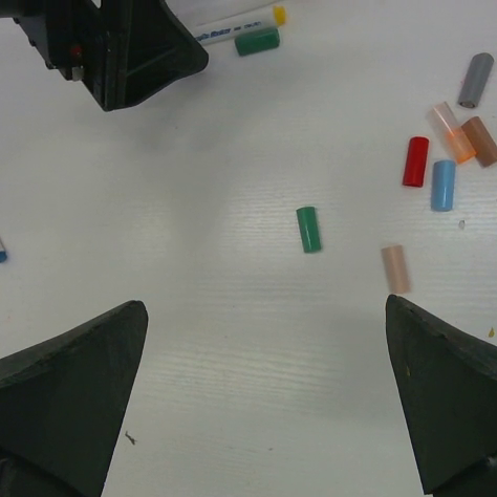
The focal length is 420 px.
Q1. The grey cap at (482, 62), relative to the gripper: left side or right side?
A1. right

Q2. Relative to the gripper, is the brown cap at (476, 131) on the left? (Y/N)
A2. N

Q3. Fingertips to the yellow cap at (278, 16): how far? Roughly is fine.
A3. 23cm

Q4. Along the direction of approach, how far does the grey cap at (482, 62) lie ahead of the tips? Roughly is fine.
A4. 17cm

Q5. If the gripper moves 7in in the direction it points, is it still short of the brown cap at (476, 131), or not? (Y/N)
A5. N

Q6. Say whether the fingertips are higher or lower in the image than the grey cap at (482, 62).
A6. lower

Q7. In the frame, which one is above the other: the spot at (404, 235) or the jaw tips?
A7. the spot at (404, 235)

